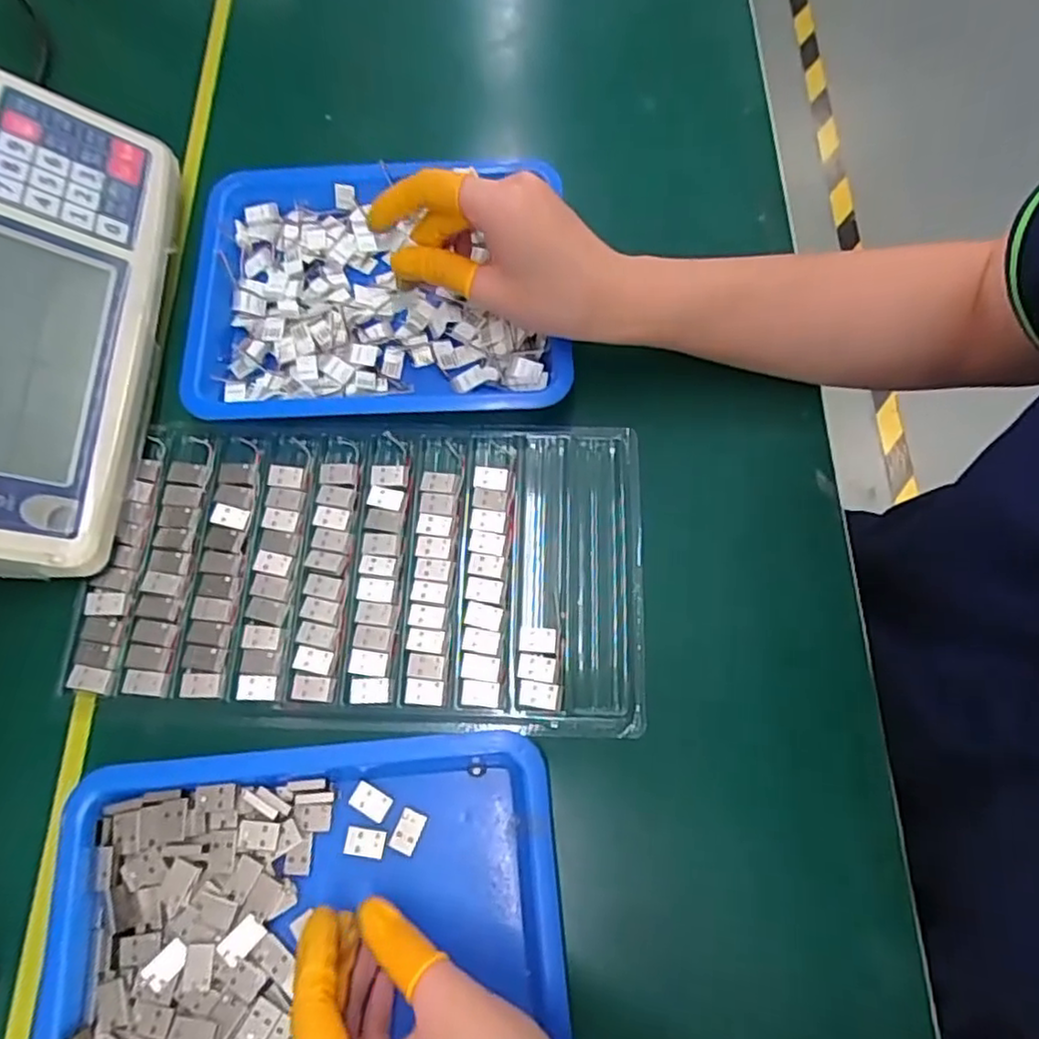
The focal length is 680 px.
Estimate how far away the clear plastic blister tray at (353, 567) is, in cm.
35.7
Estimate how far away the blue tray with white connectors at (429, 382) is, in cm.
40.1
